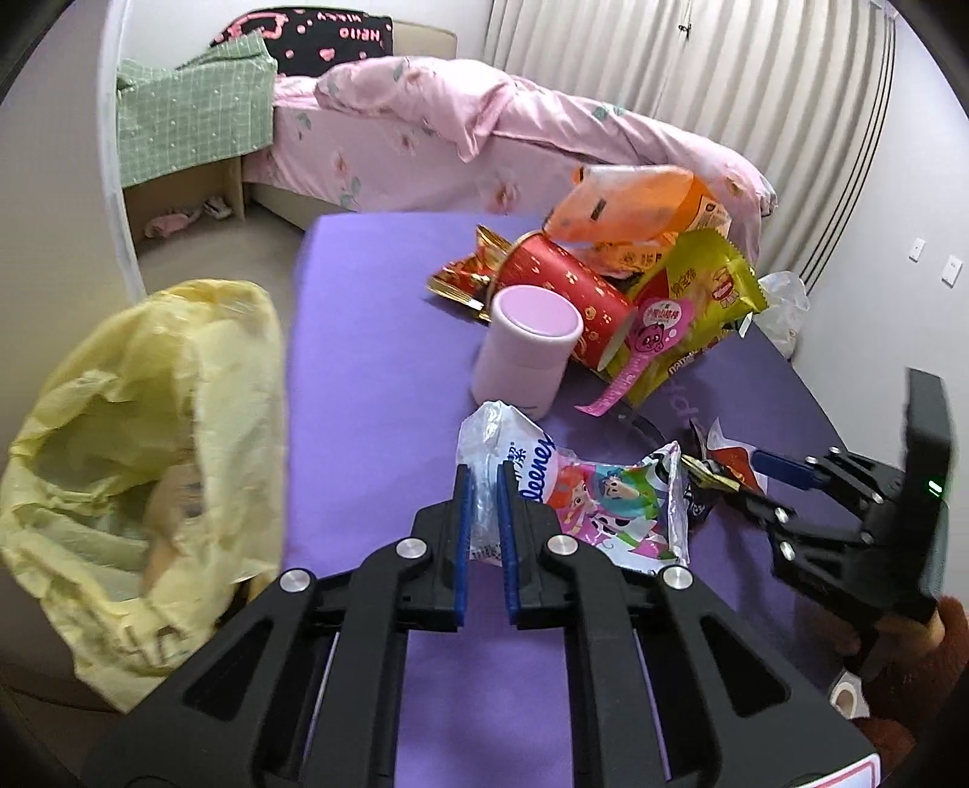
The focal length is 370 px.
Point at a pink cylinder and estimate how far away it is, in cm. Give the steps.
Position in the image: (527, 358)
Edge pixels: (485, 339), (567, 360)
Size in the image = sqrt((567 - 485)^2 + (360 - 339)^2) = 85 px
True size: about 4.4 cm
Distance from the camera = focal length * true size / size in the image = 370 * 4.4 / 85 = 19.2 cm
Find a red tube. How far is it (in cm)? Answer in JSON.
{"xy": [564, 291], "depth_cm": 21.4}
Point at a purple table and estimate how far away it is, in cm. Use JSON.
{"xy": [376, 364], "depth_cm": 23.3}
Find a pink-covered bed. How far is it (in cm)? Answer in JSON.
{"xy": [455, 134], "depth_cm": 59.9}
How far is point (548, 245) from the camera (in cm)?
22.8
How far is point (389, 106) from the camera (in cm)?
67.0
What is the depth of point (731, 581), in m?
0.164
